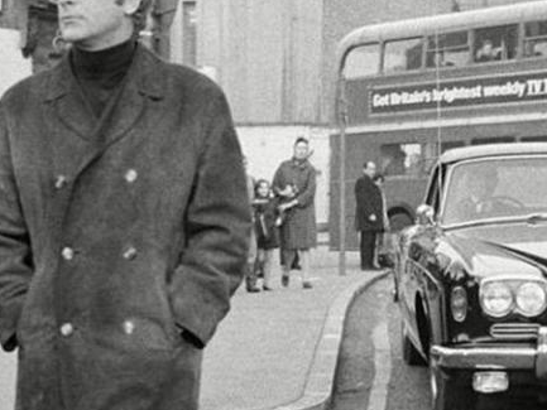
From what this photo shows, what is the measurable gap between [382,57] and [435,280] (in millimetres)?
19528

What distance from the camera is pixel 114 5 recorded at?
11.9ft

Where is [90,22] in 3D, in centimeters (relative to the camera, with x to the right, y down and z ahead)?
(-40, -41, 359)

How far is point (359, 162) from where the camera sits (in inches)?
1125

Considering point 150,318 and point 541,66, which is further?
point 541,66

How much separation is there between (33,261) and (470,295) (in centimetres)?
489

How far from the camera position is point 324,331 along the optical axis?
1306 centimetres

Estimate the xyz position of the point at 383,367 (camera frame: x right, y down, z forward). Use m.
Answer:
(0.80, 1.18, 11.60)

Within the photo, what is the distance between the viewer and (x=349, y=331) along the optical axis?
14.4m

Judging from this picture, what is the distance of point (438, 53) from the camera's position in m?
26.6

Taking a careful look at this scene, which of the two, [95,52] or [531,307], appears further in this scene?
[531,307]

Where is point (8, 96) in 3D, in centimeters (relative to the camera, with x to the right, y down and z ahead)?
(-60, -25, 370)

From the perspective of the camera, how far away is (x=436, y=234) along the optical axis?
967 centimetres

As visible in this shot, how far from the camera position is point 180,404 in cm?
357

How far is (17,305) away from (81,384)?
24cm

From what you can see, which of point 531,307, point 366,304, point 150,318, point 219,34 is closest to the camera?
point 150,318

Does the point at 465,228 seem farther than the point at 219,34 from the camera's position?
No

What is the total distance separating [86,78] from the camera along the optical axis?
12.0 ft

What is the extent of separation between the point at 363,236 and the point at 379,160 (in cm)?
437

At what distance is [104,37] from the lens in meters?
3.61

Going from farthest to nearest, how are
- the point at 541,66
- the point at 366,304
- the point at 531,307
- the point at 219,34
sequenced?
1. the point at 219,34
2. the point at 541,66
3. the point at 366,304
4. the point at 531,307

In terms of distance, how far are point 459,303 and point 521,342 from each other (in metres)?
0.38

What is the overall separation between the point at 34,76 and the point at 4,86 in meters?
18.7
